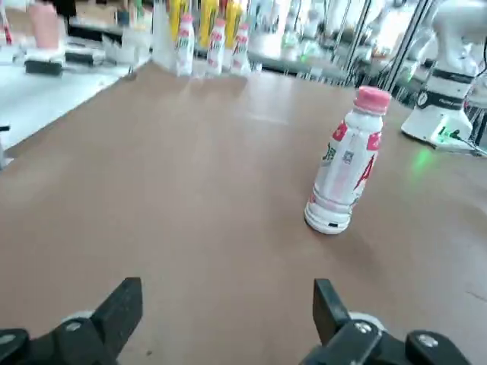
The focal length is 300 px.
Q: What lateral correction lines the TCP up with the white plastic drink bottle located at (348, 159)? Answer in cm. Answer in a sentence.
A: The lateral shift required before the jaws line up with the white plastic drink bottle located at (348, 159) is 13.5 centimetres to the right.
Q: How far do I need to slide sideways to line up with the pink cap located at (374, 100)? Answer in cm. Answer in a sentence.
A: The side-to-side move that centers the gripper on the pink cap located at (374, 100) is 15.4 centimetres to the right.
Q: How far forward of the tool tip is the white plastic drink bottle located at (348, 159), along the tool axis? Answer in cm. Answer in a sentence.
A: Looking down the gripper's axis, the fingertips are behind the white plastic drink bottle located at (348, 159) by 22.5 centimetres.
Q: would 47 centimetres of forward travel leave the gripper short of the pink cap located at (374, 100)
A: no
